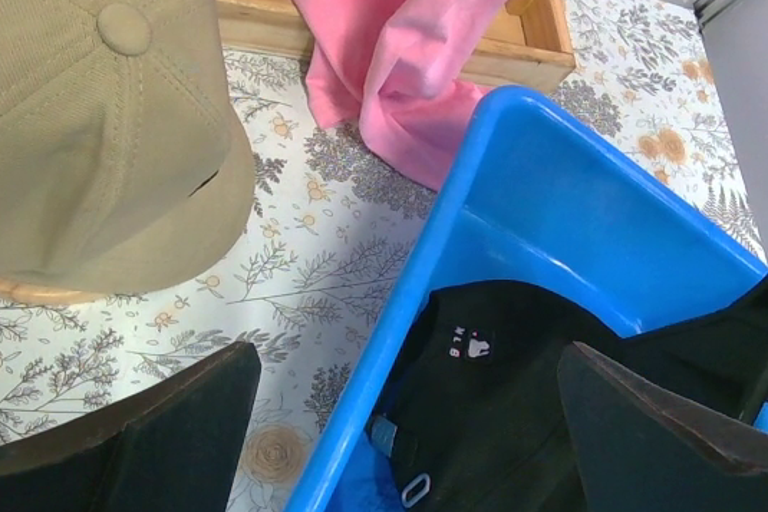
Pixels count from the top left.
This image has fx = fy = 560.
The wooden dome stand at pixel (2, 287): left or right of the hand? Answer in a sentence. That's left.
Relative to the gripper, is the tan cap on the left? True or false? True
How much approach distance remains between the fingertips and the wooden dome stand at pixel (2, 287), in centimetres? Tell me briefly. 12.5 cm from the fingertips.
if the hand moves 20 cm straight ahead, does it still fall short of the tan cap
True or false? False
